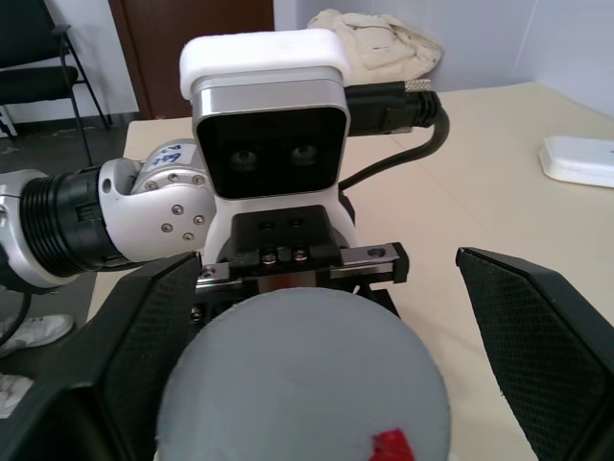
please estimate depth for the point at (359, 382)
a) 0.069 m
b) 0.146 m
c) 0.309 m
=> a
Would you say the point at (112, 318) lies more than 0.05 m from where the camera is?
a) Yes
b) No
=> a
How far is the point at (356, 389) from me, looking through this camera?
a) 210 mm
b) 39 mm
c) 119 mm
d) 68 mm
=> d
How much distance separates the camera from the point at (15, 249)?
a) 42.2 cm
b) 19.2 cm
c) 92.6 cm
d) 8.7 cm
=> b
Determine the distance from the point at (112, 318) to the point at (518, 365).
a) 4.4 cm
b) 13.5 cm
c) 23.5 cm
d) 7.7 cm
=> d
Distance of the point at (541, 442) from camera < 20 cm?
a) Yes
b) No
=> a
